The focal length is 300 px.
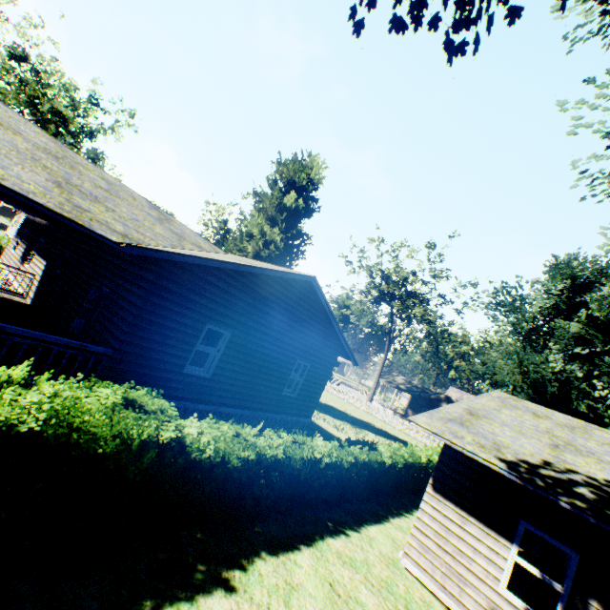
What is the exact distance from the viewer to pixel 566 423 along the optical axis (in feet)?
33.2

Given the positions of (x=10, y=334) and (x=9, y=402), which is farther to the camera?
(x=10, y=334)

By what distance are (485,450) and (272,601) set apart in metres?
5.47

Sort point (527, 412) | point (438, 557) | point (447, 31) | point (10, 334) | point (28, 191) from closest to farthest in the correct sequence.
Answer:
point (447, 31)
point (28, 191)
point (438, 557)
point (10, 334)
point (527, 412)

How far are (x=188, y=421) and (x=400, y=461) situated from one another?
9.92 meters

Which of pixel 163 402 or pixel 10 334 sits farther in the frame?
pixel 10 334

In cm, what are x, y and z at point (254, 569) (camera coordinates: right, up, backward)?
(-94, -498, -574)

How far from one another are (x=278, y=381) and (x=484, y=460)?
25.2 feet

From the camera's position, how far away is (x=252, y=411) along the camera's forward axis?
11.8 metres

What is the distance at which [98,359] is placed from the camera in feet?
25.6

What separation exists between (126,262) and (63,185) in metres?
2.62

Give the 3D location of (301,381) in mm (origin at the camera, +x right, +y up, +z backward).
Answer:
(-151, -3469, -13789)

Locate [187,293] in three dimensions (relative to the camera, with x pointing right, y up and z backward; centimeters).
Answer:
(-330, 33, -856)

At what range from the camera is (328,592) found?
6.01 meters

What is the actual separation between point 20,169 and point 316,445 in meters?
9.49

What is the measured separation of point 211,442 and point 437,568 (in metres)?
6.68

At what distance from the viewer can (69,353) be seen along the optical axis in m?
6.88

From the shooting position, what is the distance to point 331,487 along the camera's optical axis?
923 centimetres

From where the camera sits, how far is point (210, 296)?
9.14 meters

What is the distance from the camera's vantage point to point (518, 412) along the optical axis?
34.2ft

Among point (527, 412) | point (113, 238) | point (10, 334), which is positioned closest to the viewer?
point (113, 238)

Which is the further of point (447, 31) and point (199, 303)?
point (199, 303)

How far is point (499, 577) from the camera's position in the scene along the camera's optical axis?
6855 mm
